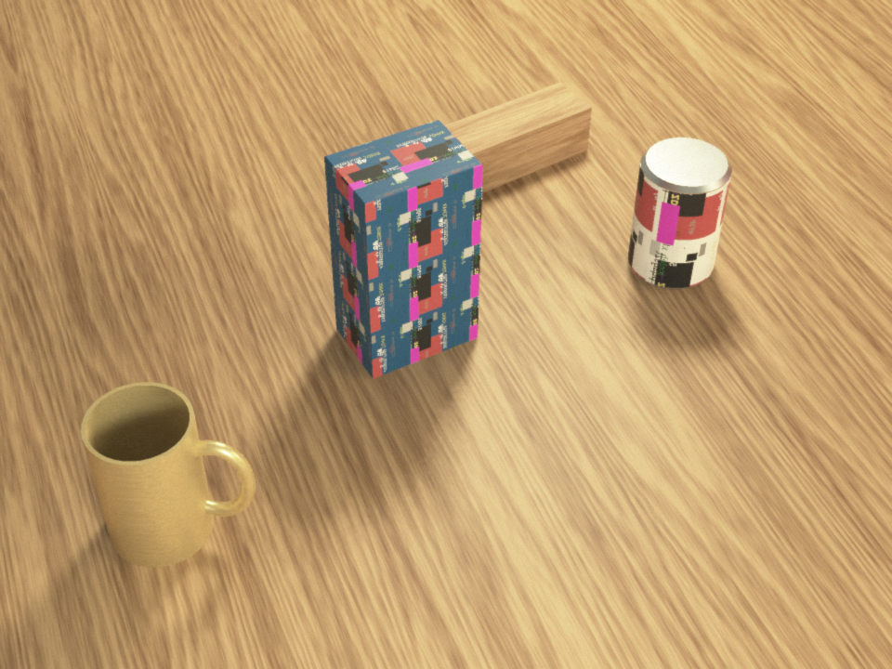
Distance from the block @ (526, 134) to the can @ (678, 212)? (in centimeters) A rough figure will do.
Around 20 centimeters

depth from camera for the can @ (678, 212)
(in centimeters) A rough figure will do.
Around 106 centimeters

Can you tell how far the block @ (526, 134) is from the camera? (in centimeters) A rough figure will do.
Around 121 centimeters

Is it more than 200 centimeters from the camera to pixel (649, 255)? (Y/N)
N

